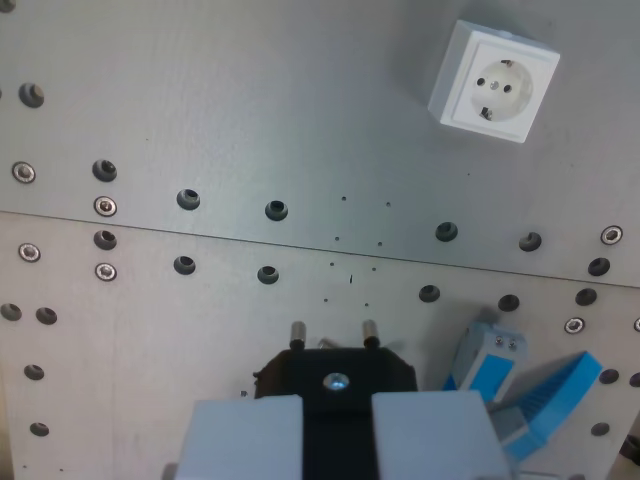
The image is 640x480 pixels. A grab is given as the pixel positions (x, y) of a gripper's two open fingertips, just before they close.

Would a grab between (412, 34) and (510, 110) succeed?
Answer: No

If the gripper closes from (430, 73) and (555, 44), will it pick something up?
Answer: Yes

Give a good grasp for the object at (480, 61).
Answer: [[458, 133], [511, 20]]

